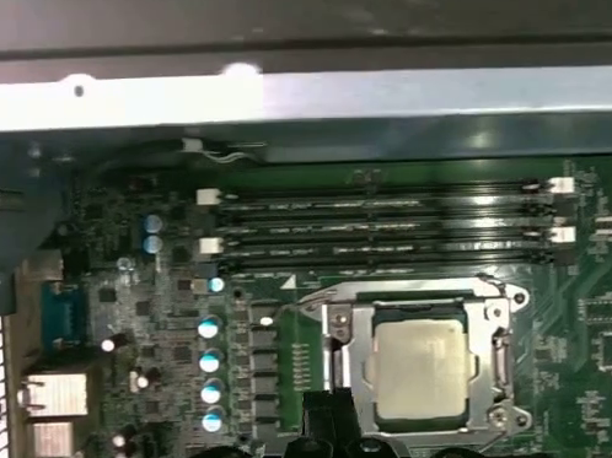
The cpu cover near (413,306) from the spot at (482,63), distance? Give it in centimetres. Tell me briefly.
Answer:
My estimate is 15.9 cm.
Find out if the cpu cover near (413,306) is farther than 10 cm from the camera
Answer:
Yes.
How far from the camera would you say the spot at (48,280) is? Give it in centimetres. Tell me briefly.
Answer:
About 19.3 cm from the camera.
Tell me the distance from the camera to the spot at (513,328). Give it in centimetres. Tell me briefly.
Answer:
22.0 cm or so.
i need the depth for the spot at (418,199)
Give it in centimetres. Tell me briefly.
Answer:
Close to 21.6 cm.
